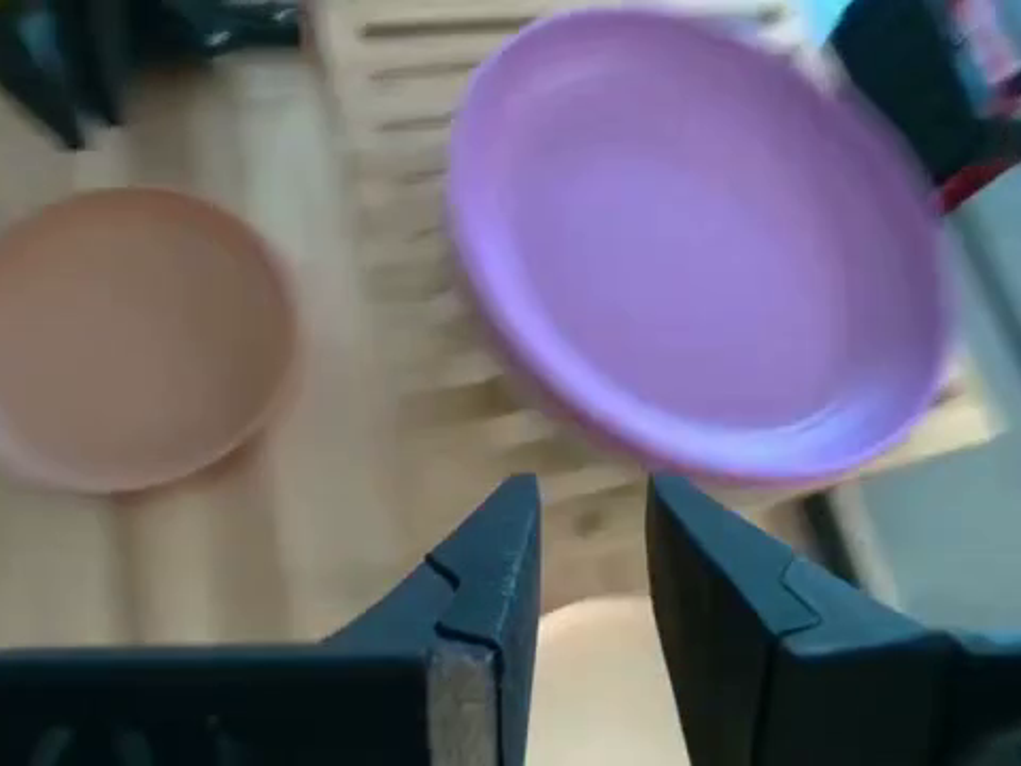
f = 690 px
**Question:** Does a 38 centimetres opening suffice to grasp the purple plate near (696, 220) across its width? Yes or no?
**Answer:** Yes.

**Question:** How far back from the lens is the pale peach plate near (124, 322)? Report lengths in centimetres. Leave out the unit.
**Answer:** 40.9

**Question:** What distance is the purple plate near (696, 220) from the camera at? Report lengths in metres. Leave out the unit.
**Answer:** 0.267

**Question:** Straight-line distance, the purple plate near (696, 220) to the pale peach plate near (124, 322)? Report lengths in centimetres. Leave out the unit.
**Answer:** 34.0

